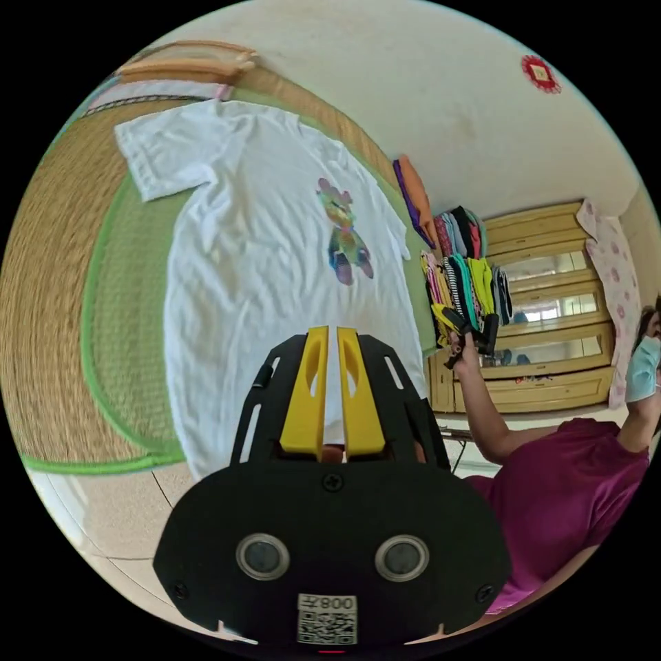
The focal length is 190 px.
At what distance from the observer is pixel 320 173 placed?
381 mm

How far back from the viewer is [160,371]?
151 millimetres

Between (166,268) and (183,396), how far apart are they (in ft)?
0.470

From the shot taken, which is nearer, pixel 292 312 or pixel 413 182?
pixel 292 312

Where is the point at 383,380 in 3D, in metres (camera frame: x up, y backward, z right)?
(-0.020, -0.085, 0.023)

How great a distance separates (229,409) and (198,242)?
20.6 centimetres

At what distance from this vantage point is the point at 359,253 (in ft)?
1.479

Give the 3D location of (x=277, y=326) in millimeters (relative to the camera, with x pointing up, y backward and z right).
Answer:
(14, -263, -76)

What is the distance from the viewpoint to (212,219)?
0.203m

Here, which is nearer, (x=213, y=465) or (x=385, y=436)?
(x=385, y=436)

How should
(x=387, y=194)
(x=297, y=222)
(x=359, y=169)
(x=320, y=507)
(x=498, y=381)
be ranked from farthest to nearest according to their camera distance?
(x=498, y=381) > (x=387, y=194) > (x=359, y=169) > (x=297, y=222) > (x=320, y=507)

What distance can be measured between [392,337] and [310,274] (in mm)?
293

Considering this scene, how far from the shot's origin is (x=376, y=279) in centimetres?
49.0

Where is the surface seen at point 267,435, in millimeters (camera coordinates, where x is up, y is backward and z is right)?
(-36, -63, -24)

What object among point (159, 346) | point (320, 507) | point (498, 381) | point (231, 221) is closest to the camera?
point (320, 507)

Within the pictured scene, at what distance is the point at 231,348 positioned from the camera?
21.2 cm

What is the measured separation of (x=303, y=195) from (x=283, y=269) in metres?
0.195

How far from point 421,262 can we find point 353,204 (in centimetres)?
51.8

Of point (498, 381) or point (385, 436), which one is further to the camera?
point (498, 381)

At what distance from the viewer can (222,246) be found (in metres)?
0.214

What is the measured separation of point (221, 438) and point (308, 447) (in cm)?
18.7

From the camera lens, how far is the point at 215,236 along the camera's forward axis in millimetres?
206

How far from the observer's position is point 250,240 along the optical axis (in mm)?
247
